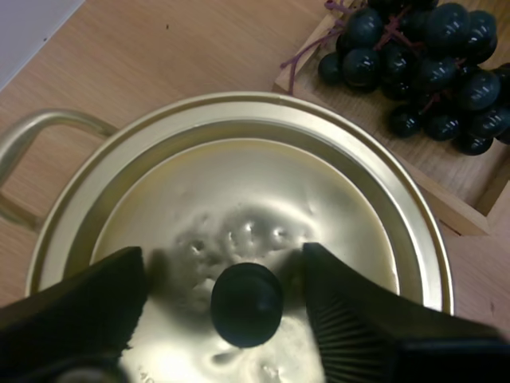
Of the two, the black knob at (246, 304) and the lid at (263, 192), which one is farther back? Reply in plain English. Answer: Seen from the camera, of the black knob at (246, 304) and the lid at (263, 192) the further one is the lid.
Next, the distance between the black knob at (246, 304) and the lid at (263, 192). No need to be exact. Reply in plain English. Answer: The direct distance between the black knob at (246, 304) and the lid at (263, 192) works out to 5cm.
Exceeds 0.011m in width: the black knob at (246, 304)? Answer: yes
